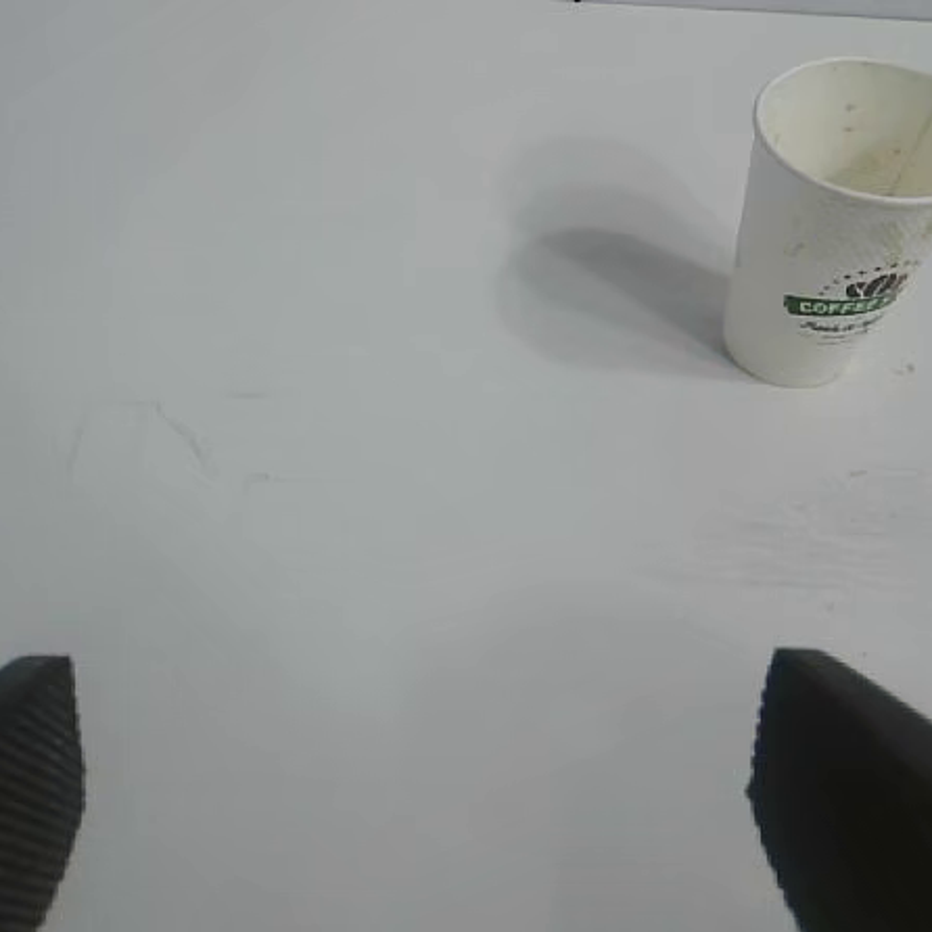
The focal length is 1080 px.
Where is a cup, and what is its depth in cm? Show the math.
Location: (872, 151)
Endpoints: (752, 153), (912, 274)
Span in pixels = sqrt((912 - 752)^2 + (274 - 153)^2) = 201 px
Actual span ≈ 7.6 cm
Depth = focal length * actual span / span in pixels = 1080 * 7.6 / 201 = 40.8 cm
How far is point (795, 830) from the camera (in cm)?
11.4
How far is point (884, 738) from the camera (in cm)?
9.8
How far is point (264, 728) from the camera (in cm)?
38.3
